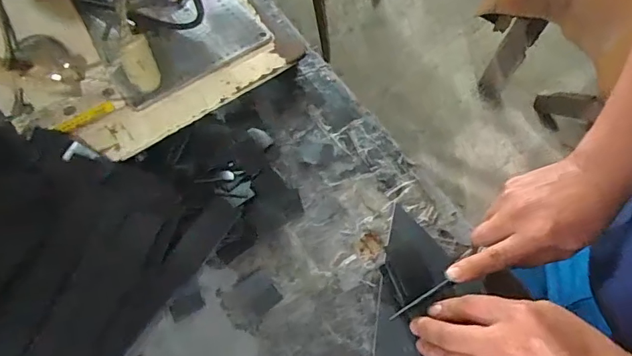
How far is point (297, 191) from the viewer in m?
0.468

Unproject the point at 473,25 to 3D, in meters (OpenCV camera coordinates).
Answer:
(0.604, -0.583, 1.744)

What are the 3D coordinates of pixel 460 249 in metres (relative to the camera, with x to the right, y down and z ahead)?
(0.139, 0.069, 0.439)

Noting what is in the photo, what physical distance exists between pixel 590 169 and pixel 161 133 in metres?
0.395

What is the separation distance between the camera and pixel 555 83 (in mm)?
1523

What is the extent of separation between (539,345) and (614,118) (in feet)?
0.639

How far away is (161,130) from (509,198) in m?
0.339

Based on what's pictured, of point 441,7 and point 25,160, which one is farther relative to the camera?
point 441,7

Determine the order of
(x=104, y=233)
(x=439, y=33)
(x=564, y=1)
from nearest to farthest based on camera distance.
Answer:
(x=104, y=233) → (x=564, y=1) → (x=439, y=33)

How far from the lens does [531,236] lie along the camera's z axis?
1.198 ft

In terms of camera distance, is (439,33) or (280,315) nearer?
(280,315)

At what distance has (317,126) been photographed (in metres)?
0.514

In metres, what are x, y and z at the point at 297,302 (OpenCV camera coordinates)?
(-0.016, 0.112, 0.408)

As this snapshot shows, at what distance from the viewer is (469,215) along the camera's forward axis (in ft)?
4.144

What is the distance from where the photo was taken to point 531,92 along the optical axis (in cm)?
152.3

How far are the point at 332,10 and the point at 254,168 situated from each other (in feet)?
4.623

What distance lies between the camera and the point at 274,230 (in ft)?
1.459

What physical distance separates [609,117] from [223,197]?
1.132ft

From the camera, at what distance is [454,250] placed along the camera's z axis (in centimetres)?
43.9

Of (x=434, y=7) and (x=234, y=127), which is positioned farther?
(x=434, y=7)

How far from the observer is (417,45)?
5.488 feet

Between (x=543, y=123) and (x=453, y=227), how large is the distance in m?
1.221

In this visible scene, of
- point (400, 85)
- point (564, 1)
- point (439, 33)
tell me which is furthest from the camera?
point (439, 33)
